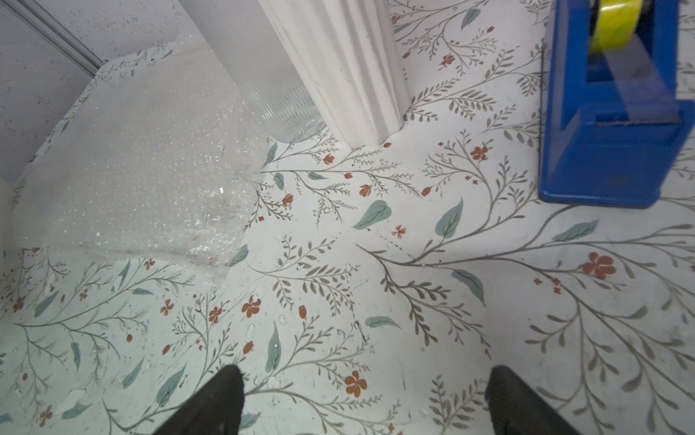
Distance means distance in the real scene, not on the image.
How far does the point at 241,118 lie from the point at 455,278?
31.3cm

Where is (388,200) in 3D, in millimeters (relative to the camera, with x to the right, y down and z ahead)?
(35, -13, 237)

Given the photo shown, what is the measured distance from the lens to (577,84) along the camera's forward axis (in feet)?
0.53

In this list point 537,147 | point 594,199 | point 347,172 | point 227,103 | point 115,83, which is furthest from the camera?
point 115,83

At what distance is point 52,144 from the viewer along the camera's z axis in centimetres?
54.9

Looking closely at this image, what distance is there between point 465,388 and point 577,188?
5.19 inches

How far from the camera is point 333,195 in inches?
10.28

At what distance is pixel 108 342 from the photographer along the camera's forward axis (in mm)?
283

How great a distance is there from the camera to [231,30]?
9.18 inches

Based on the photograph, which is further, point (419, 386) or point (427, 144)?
point (427, 144)

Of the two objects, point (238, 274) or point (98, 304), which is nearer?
point (238, 274)

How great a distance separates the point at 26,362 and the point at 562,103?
518 mm

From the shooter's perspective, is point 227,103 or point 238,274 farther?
point 227,103

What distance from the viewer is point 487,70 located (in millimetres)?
258

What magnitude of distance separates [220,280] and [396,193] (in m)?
0.17

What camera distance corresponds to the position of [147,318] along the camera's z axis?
27.9 centimetres

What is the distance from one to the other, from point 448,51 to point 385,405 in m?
0.30

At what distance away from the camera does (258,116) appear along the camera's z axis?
0.998 ft

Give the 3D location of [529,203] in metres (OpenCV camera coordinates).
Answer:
(0.128, -0.009, 0.193)

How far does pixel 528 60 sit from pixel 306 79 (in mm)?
195

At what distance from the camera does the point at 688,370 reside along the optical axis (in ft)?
0.42

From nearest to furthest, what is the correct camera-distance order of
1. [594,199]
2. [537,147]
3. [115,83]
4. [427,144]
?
[594,199]
[537,147]
[427,144]
[115,83]

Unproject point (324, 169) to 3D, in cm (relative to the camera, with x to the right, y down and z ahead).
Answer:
(-2.1, -4.3, 27.9)
